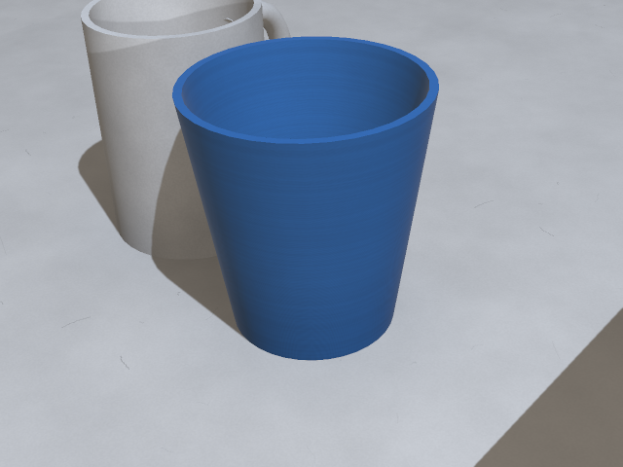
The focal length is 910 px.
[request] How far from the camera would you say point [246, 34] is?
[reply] Roughly 34.0cm
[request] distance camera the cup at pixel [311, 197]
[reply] Roughly 27.1cm
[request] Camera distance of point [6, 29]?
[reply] Roughly 61.8cm
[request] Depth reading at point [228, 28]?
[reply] Roughly 33.1cm
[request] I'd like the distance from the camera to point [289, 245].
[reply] Roughly 28.4cm
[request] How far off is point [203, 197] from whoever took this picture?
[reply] Roughly 29.7cm
